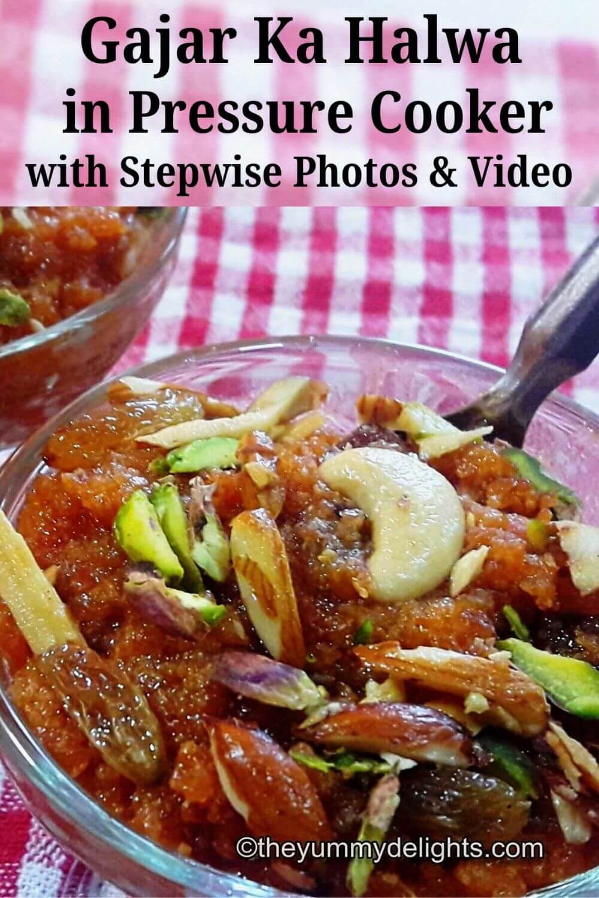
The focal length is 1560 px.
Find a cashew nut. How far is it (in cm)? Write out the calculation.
Location: (401, 518)
Endpoints: (363, 448), (437, 585)
Size in pixels = sqrt((437 - 363)^2 + (585 - 448)^2) = 156 px
Physical size ≈ 1.9 cm
Depth = focal length * physical size / size in pixels = 1560 * 1.9 / 156 = 19.0 cm
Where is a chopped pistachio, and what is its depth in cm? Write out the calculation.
Location: (145, 536)
Endpoints: (124, 502), (175, 581)
Size in pixels = sqrt((175 - 124)^2 + (581 - 502)^2) = 94 px
Physical size ≈ 1.1 cm
Depth = focal length * physical size / size in pixels = 1560 * 1.1 / 94 = 18.3 cm
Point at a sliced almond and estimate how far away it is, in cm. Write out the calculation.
Location: (465, 682)
Endpoints: (361, 646), (548, 710)
Size in pixels = sqrt((548 - 361)^2 + (710 - 646)^2) = 198 px
Physical size ≈ 2.3 cm
Depth = focal length * physical size / size in pixels = 1560 * 2.3 / 198 = 18.1 cm
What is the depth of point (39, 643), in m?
0.184
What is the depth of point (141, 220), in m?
0.259
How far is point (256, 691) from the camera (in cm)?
17.6
